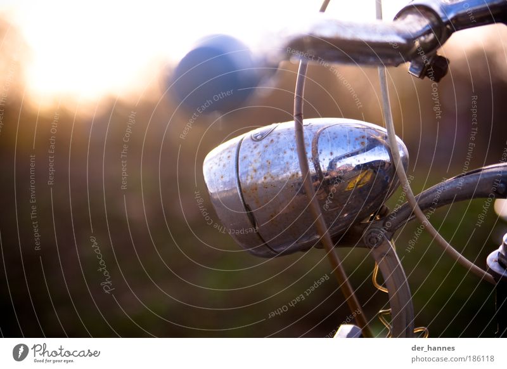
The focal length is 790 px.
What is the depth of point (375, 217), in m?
0.50
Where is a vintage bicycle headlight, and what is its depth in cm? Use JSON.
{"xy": [279, 190], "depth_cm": 46.6}
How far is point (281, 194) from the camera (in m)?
0.47
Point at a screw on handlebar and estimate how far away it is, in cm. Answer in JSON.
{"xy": [429, 67], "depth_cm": 43.3}
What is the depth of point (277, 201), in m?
0.47
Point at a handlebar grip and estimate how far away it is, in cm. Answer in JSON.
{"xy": [215, 75], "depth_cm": 39.3}
